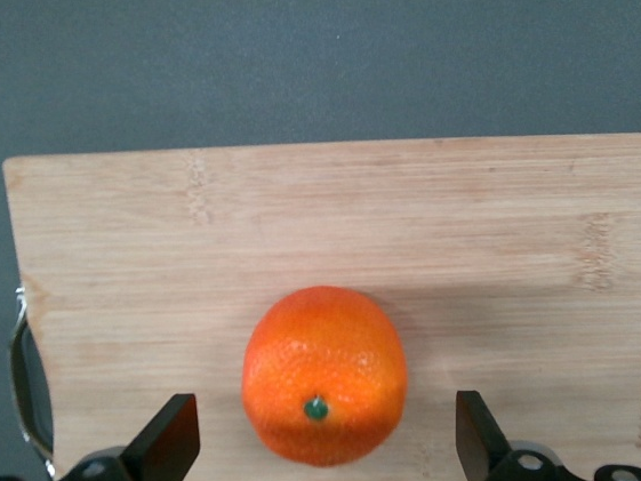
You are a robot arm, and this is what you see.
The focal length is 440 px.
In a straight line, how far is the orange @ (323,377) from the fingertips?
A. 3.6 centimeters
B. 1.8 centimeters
B.
